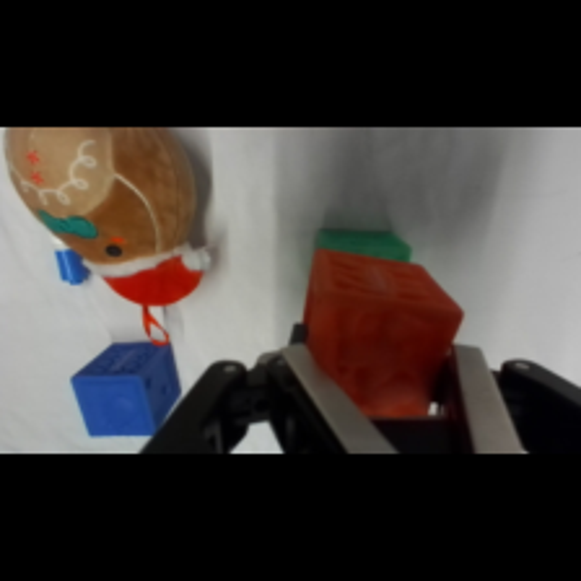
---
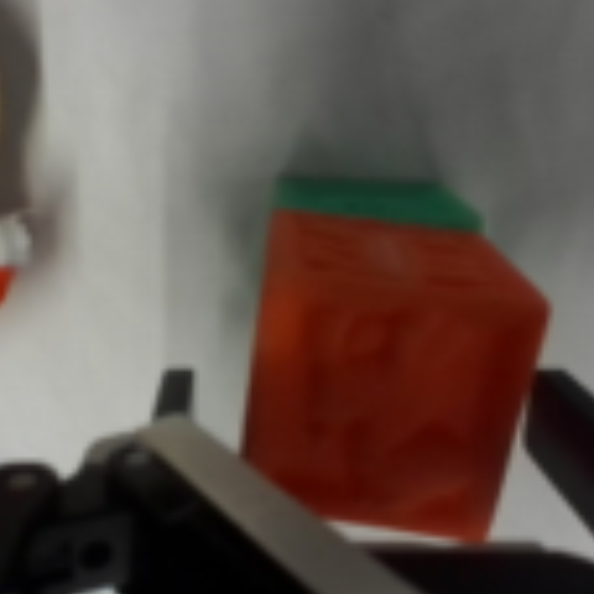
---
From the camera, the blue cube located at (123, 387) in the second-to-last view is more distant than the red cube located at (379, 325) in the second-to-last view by 11.8 centimetres.
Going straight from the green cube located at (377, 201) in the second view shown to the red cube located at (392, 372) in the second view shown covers 7.5 centimetres.
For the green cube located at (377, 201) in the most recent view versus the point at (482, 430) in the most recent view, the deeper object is the green cube located at (377, 201) in the most recent view.
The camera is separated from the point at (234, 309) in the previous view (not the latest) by 25.4 centimetres.
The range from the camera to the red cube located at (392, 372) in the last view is 12.2 centimetres.
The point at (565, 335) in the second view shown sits 22.5 centimetres from the camera.
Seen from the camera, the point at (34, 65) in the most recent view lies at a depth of 19.4 centimetres.
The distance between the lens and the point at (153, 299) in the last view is 21.9 centimetres.
